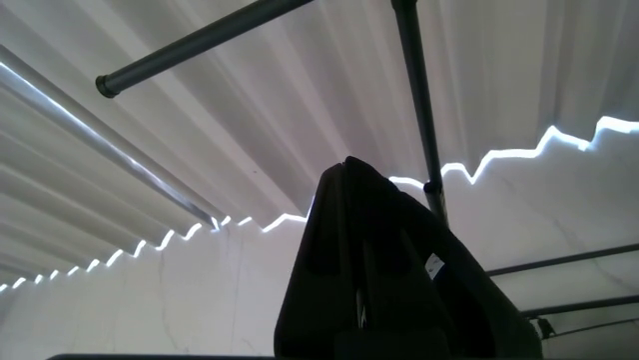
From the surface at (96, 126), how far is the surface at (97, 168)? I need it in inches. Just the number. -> 10.1
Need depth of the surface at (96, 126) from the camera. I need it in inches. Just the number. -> 43.3
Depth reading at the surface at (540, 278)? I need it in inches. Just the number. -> 41.6
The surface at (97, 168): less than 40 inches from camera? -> no
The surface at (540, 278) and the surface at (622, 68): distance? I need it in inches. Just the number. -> 27.3
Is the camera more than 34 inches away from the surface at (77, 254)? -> yes
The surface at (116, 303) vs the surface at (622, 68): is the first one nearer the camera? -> no
